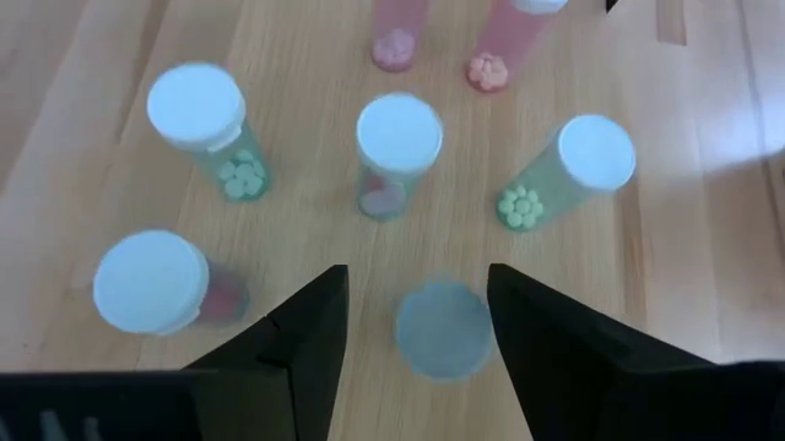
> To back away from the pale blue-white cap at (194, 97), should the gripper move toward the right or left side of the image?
right
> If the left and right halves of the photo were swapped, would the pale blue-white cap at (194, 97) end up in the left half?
no
